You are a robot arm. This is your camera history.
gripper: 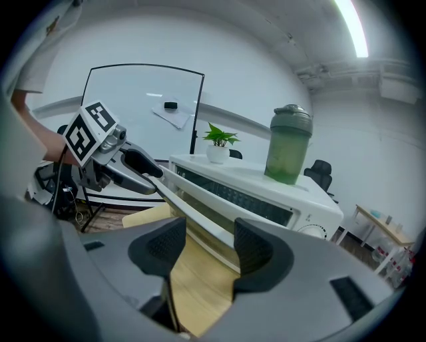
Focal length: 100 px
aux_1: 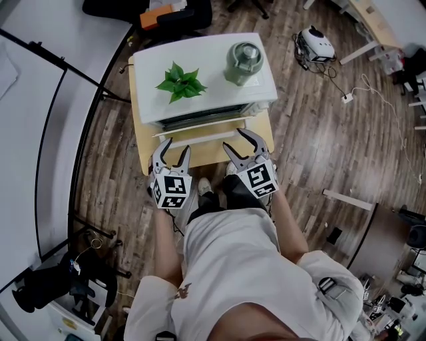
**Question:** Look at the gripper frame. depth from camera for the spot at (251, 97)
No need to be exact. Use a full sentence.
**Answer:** The distance between the camera and the spot at (251, 97) comes out to 118 cm.

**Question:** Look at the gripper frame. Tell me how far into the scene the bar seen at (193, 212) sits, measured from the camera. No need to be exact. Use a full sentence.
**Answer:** The bar seen at (193, 212) is at a depth of 12 cm.

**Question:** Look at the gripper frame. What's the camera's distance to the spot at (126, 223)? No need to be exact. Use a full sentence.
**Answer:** The camera is separated from the spot at (126, 223) by 30 cm.

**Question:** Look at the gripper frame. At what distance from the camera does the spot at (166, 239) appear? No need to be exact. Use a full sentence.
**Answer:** The spot at (166, 239) sits 6 cm from the camera.

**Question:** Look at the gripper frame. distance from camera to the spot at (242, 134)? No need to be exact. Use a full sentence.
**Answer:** Measured from the camera, the spot at (242, 134) is 146 cm away.

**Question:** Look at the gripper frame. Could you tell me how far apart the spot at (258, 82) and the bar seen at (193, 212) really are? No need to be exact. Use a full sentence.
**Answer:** The bar seen at (193, 212) lies at a distance from the spot at (258, 82) of about 182 cm.

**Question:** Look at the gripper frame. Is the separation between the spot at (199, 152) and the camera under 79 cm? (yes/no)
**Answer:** no

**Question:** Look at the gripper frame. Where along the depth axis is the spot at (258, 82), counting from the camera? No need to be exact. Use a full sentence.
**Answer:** Looking through the camera, the spot at (258, 82) is about 114 cm away.

